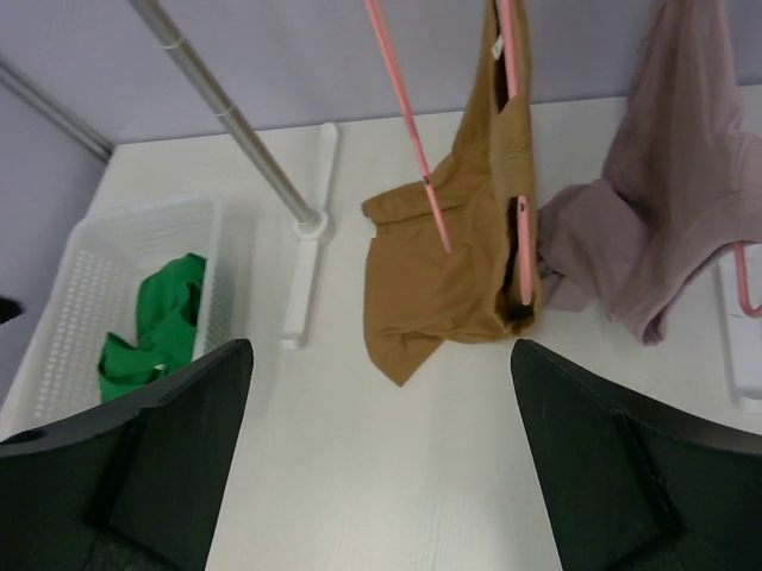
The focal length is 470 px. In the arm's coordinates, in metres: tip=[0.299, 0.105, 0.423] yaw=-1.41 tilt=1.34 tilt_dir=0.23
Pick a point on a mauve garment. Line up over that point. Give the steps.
Mauve garment: at (625, 238)
Going straight down, the gripper lands at: (493, 468)
Gap right in the image ≈ 0.168 m
Gap up in the image ≈ 0.217 m
Image right, in the arm's axes = (cos(yaw), sin(yaw)) = (cos(-1.41), sin(-1.41)) = (0.160, -0.987)
Image up, in the arm's axes = (-sin(yaw), cos(yaw)) = (0.987, 0.160)
Move = gap right × image right + gap up × image up = 0.168 × (0.160, -0.987) + 0.217 × (0.987, 0.160) = (0.241, -0.131) m
Target = tip + move = (0.299, 0.105) + (0.241, -0.131) = (0.540, -0.026) m
Length of the move = √(0.241² + (-0.131)²) = 0.274 m
Lined up already (within 0.02 m)? 0.274 ≥ 0.02, so no
